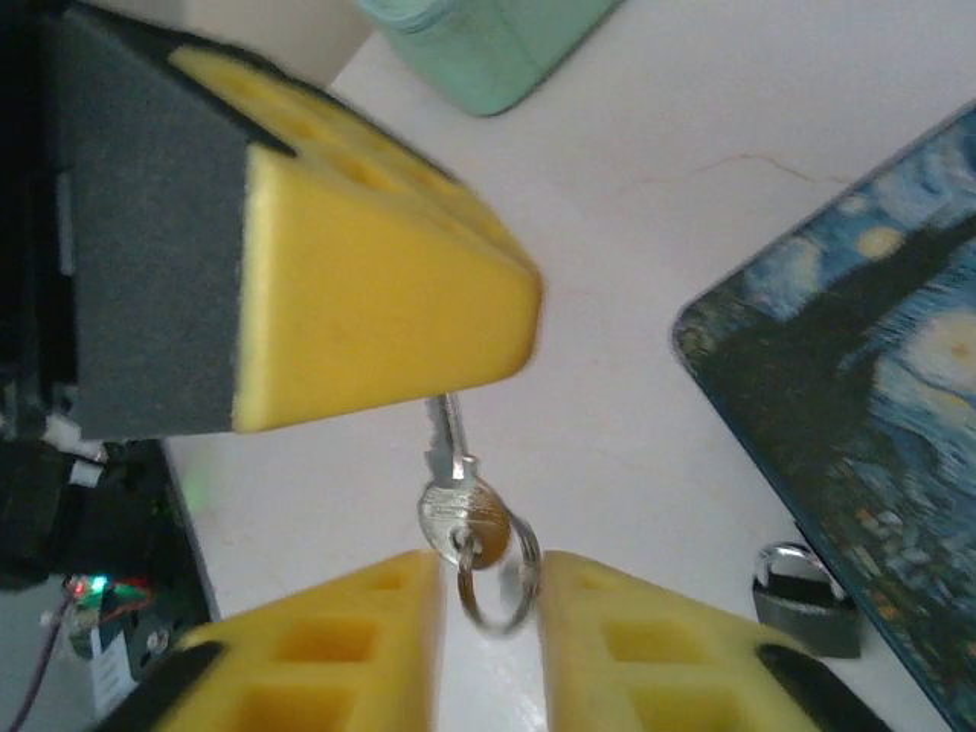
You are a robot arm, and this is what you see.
what's the forward distance to the tiny dark padlock at (x=815, y=610) from the fingertips along the tool axis
0.07 metres
In the wrist image, what vertical offset does the tiny dark padlock at (x=815, y=610) have from the end effector's pointing axis?
down: 0.09 metres
Say whether the arm needs to shift left or right to align with the tiny dark padlock at (x=815, y=610).
right
